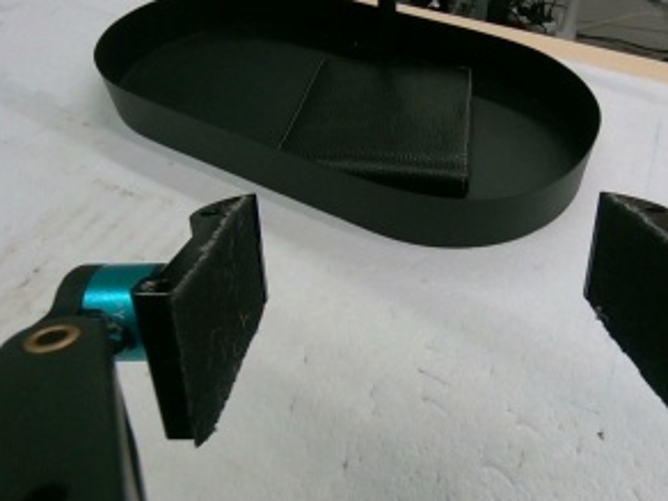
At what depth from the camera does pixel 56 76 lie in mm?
345

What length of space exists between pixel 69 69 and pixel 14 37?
0.244ft

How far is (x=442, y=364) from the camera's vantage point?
0.182 meters

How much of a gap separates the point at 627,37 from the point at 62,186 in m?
2.025

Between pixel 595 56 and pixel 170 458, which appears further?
pixel 595 56

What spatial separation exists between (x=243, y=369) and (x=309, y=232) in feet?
0.239

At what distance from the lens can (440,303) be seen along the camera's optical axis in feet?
0.659

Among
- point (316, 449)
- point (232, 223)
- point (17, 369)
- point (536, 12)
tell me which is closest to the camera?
point (17, 369)

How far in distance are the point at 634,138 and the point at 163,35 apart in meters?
0.313

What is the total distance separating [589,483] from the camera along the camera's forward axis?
0.149 meters

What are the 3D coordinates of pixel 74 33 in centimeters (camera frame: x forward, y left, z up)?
(38.9, 19.0, 16.1)

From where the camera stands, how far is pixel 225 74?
33.5 centimetres

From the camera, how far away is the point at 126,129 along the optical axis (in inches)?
11.72

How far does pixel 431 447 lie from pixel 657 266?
0.103 metres

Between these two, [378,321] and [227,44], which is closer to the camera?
[378,321]

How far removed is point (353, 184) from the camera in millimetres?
214

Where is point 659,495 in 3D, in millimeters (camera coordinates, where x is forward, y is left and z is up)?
(145, -102, -77)

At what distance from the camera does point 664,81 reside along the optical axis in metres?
0.323

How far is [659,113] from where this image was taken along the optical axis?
0.284 meters

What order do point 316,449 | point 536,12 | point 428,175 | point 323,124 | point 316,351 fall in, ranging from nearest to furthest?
1. point 316,449
2. point 316,351
3. point 428,175
4. point 323,124
5. point 536,12

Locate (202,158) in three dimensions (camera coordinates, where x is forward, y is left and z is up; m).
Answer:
(0.269, 0.068, 0.048)

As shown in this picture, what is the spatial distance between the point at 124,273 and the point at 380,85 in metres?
0.232

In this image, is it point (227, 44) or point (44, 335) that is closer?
point (44, 335)
